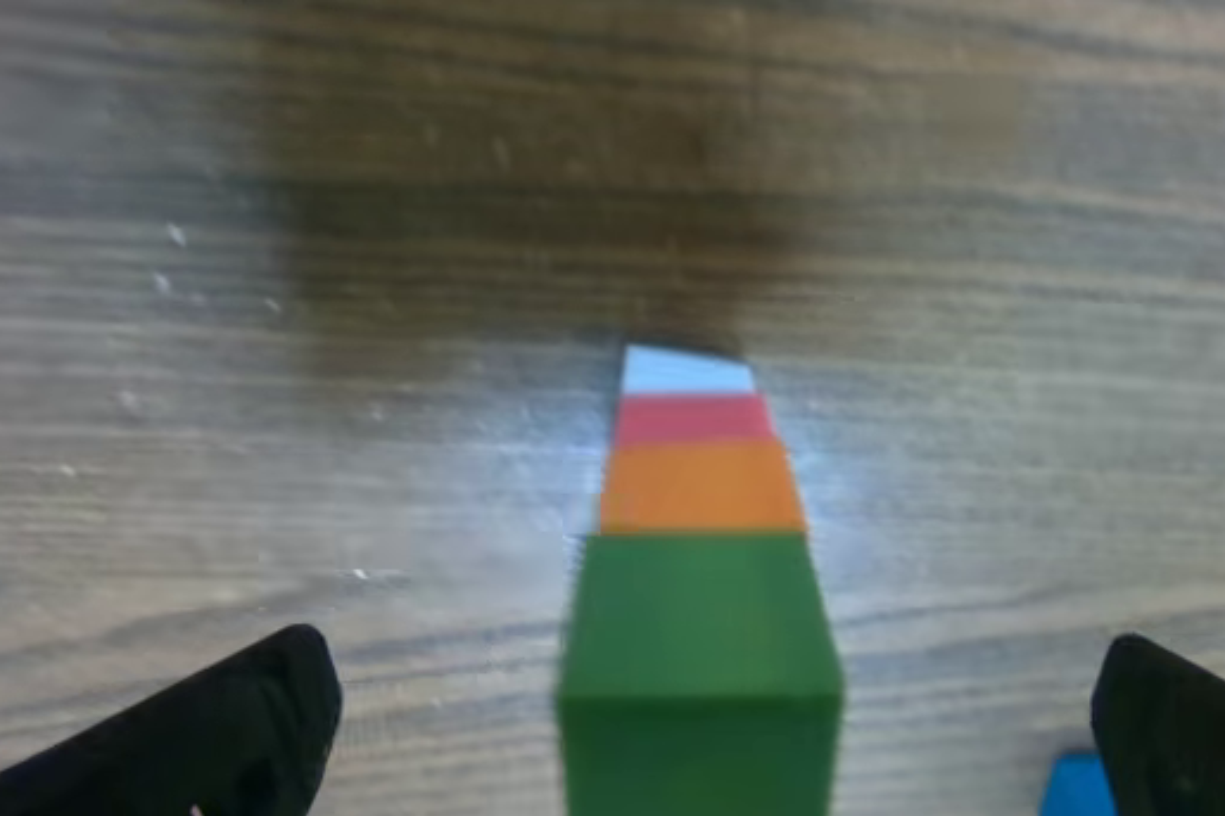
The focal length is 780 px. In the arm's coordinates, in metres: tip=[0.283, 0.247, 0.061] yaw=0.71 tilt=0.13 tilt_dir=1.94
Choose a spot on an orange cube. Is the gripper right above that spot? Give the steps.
Orange cube: pixel (703, 485)
Spot straight below the gripper: (702, 445)
Offset right in the picture ≈ -0.001 m
Offset up in the picture ≈ 0.022 m, ignoring height (the point only appears below the landing spot because of the viewpoint)
Picture right, in the arm's axes = (cos(yaw), sin(yaw)) = (cos(0.71), sin(0.71)) = (0.758, 0.652)
Picture up, in the arm's axes = (-sin(yaw), cos(yaw)) = (-0.652, 0.758)
Move = offset right × picture right + offset up × picture up = -0.001 × (0.758, 0.652) + 0.022 × (-0.652, 0.758) = (-0.015, 0.016) m
Target = tip + move = (0.283, 0.247) + (-0.015, 0.016) = (0.268, 0.263) m
Length of the move = √((-0.015)² + 0.016²) = 0.022 m
Lined up (within 0.02 m)? 0.022 ≥ 0.02, so no
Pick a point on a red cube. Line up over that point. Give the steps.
Red cube: pixel (694, 421)
Spot straight below the gripper: (702, 445)
Offset right in the picture ≈ -0.002 m
Offset up in the picture ≈ 0.023 m
Picture right, in the arm's axes = (cos(yaw), sin(yaw)) = (cos(0.71), sin(0.71)) = (0.758, 0.652)
Picture up, in the arm's axes = (-sin(yaw), cos(yaw)) = (-0.652, 0.758)
Move = offset right × picture right + offset up × picture up = -0.002 × (0.758, 0.652) + 0.023 × (-0.652, 0.758) = (-0.017, 0.016) m
Target = tip + move = (0.283, 0.247) + (-0.017, 0.016) = (0.266, 0.263) m
Length of the move = √((-0.017)² + 0.016²) = 0.023 m
Lined up already (within 0.02 m)? 0.023 ≥ 0.02, so no
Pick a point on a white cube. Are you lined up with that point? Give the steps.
White cube: pixel (687, 371)
Spot straight below the gripper: (702, 445)
Offset right in the picture ≈ -0.004 m
Offset up in the picture ≈ 0.019 m
Picture right, in the arm's axes = (cos(yaw), sin(yaw)) = (cos(0.71), sin(0.71)) = (0.758, 0.652)
Picture up, in the arm's axes = (-sin(yaw), cos(yaw)) = (-0.652, 0.758)
Move = offset right × picture right + offset up × picture up = -0.004 × (0.758, 0.652) + 0.019 × (-0.652, 0.758) = (-0.015, 0.012) m
Target = tip + move = (0.283, 0.247) + (-0.015, 0.012) = (0.268, 0.259) m
Length of the move = √((-0.015)² + 0.012²) = 0.019 m
Lined up (within 0.02 m)? 0.019 < 0.02, so yes
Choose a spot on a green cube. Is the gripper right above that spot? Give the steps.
Green cube: pixel (699, 665)
Spot straight below the gripper: (702, 445)
Offset right in the picture ≈ -0.002 m
Offset up in the picture ≈ 0.020 m, ignoring height (the point only appears below the landing spot because of the viewpoint)
Picture right, in the arm's axes = (cos(yaw), sin(yaw)) = (cos(0.71), sin(0.71)) = (0.758, 0.652)
Picture up, in the arm's axes = (-sin(yaw), cos(yaw)) = (-0.652, 0.758)
Move = offset right × picture right + offset up × picture up = -0.002 × (0.758, 0.652) + 0.020 × (-0.652, 0.758) = (-0.015, 0.014) m
Target = tip + move = (0.283, 0.247) + (-0.015, 0.014) = (0.268, 0.261) m
Length of the move = √((-0.015)² + 0.014²) = 0.021 m
Lined up (within 0.02 m)? 0.021 ≥ 0.02, so no
